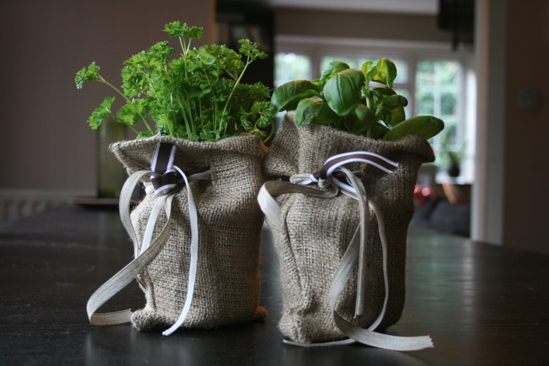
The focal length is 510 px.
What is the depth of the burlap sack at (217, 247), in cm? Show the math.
Opposite edges: (186, 139), (186, 327)
Physical span ~ 16.4 cm
Span in pixels = 327 - 139 = 188 px
Distance from the camera = focal length * physical span / span in pixels = 510 * 16.4 / 188 = 44.5 cm
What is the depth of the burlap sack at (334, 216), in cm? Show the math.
Opposite edges: (292, 111), (294, 344)
Physical span ~ 19.0 cm
Span in pixels = sqrt((294 - 292)**2 + (344 - 111)**2) = 233 px
Distance from the camera = focal length * physical span / span in pixels = 510 * 19.0 / 233 = 41.6 cm
